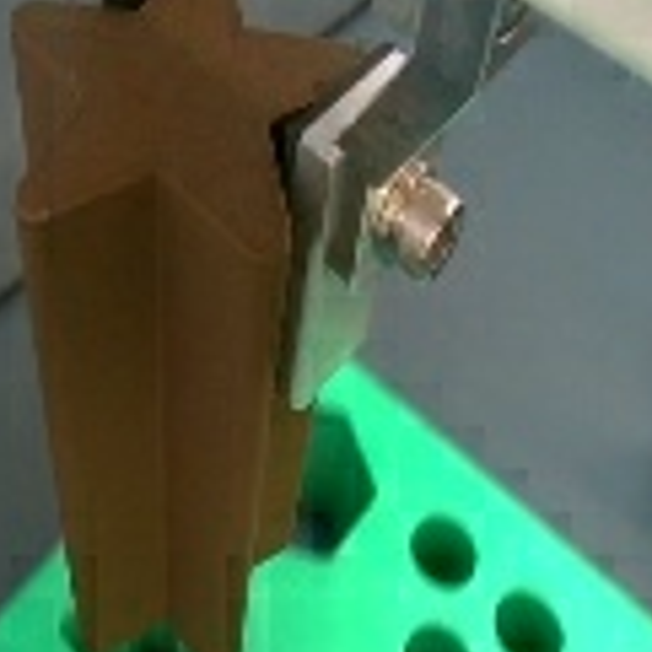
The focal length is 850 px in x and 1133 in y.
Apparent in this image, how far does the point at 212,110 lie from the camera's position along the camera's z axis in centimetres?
12.1

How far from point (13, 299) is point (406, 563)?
8.24 inches

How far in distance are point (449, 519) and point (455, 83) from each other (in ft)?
0.649

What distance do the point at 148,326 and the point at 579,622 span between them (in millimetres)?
200

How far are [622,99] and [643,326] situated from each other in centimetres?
13.2

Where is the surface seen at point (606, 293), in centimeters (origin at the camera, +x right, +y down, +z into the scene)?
(13.0, -1.0, 43.1)

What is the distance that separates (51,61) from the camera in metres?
0.122

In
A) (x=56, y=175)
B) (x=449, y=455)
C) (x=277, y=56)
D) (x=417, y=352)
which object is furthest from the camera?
(x=417, y=352)

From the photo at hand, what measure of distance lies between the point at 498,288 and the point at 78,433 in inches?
12.49

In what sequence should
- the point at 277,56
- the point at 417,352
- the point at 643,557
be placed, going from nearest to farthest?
the point at 277,56
the point at 643,557
the point at 417,352

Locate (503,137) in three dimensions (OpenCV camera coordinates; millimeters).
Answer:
(92, -74, 484)

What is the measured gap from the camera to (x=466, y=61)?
11.0 cm

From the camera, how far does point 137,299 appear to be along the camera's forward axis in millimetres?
121

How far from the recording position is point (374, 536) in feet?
0.937

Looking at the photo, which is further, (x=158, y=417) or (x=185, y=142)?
(x=158, y=417)

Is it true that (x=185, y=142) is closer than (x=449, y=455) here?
Yes

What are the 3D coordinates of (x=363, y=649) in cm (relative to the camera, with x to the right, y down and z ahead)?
(1.2, 7.6, 26.4)

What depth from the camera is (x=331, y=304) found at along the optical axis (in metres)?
0.131

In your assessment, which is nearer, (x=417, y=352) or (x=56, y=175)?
(x=56, y=175)

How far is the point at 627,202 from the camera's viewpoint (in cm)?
46.8

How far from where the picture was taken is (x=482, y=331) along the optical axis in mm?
408

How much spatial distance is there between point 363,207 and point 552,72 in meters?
0.433

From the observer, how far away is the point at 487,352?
401 mm
